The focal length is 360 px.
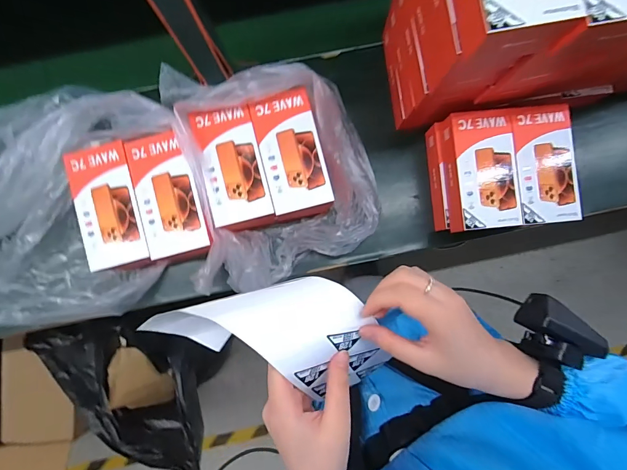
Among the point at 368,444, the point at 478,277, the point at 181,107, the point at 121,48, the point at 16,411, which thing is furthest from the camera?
the point at 478,277

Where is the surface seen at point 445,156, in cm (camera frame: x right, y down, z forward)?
(21.8, -12.9, 58.1)

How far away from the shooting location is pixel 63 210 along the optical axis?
2.001 ft

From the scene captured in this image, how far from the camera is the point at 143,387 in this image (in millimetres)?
890

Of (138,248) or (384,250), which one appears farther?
(384,250)

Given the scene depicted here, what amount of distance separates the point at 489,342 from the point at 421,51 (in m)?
0.389

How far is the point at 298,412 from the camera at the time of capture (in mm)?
267

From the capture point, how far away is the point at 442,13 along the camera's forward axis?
401 millimetres

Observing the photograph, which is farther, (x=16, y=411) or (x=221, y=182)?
(x=16, y=411)

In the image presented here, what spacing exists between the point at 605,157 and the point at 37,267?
43.64 inches

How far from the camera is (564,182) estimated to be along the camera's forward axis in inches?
21.29

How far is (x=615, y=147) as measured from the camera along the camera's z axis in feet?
2.305

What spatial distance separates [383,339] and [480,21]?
29.9cm

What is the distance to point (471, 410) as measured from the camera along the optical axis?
31.1 centimetres

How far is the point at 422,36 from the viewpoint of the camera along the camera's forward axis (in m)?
0.473

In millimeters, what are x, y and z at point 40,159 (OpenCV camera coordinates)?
(-398, -111, 531)

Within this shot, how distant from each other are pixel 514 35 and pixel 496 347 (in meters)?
0.290

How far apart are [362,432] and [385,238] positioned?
32.8 centimetres

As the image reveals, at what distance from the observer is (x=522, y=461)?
247 millimetres

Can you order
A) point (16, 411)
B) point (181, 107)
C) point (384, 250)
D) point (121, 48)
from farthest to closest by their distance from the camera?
point (16, 411) → point (121, 48) → point (384, 250) → point (181, 107)

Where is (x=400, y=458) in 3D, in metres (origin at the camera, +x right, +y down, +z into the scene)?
(0.085, 0.218, 0.345)

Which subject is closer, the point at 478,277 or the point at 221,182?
the point at 221,182

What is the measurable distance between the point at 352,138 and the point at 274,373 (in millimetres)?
438
